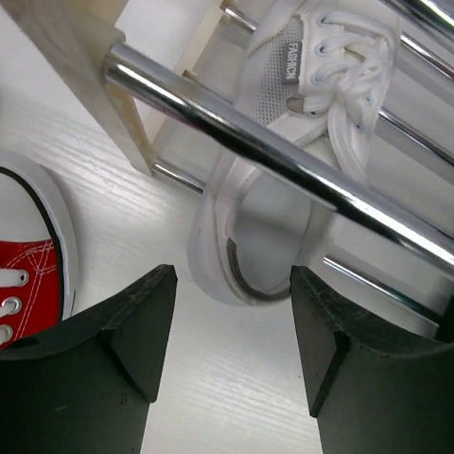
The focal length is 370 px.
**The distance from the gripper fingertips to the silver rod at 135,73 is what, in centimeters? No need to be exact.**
9cm

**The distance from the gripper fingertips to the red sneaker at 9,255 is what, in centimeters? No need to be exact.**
14cm

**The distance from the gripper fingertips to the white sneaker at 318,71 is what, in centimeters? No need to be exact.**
11cm

